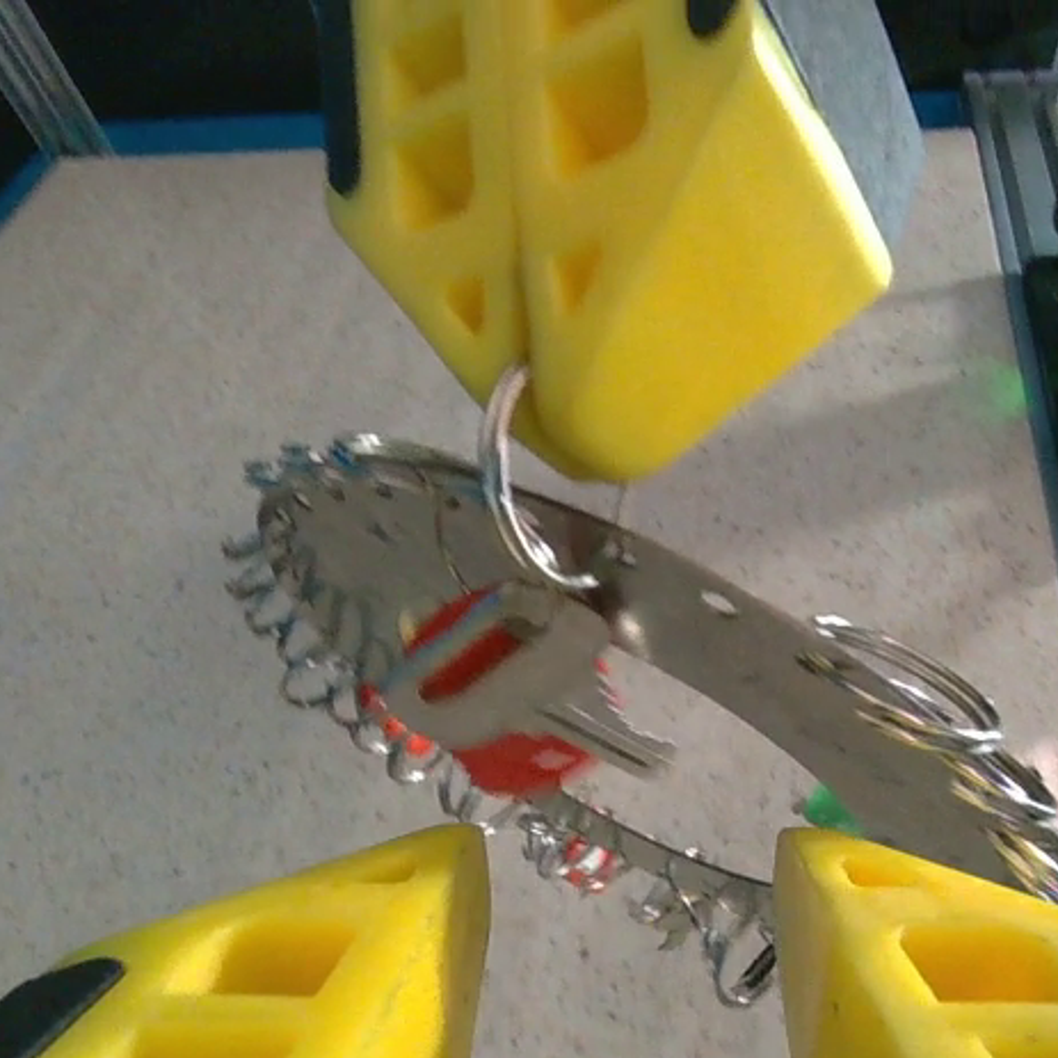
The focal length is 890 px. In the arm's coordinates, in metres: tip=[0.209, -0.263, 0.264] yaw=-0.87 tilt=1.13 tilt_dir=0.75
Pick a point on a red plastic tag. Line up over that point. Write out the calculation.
Red plastic tag: at (522, 764)
Going straight down, the gripper lands: below the image
Error right in the image: about -0.015 m
Error up in the image: about 0.019 m
Image right, in the arm's axes = (cos(yaw), sin(yaw)) = (cos(-0.87), sin(-0.87)) = (0.645, -0.764)
Image up, in the arm's axes = (-sin(yaw), cos(yaw)) = (0.764, 0.645)
Move = error right * image right + error up * image up = -0.015 * (0.645, -0.764) + 0.019 * (0.764, 0.645) = (0.005, 0.024) m
Target = tip + move = (0.209, -0.263) + (0.005, 0.024) = (0.214, -0.239) m
Length of the move = sqrt(0.005^2 + 0.024^2) = 0.025 m
Lined up already (within 0.02 m)? 0.025 >= 0.02, so no
